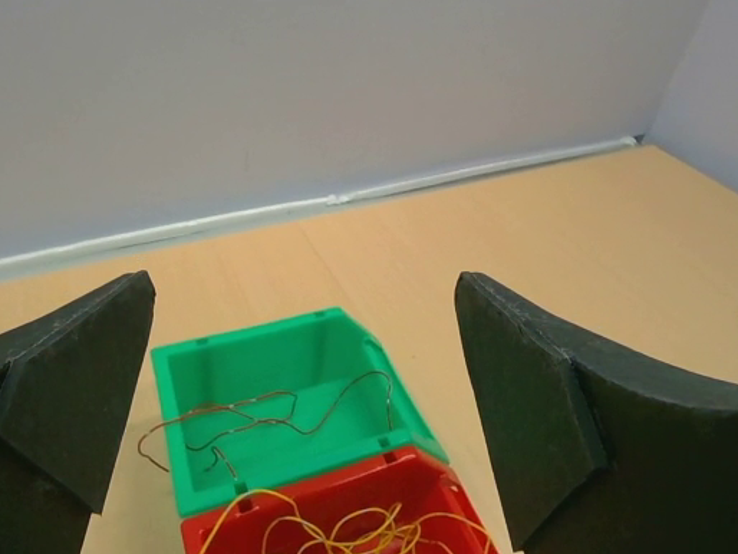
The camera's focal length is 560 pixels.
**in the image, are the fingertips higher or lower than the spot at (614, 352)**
higher

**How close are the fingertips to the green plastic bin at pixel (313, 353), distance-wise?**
29.9 centimetres

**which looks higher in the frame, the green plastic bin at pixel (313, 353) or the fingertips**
the fingertips

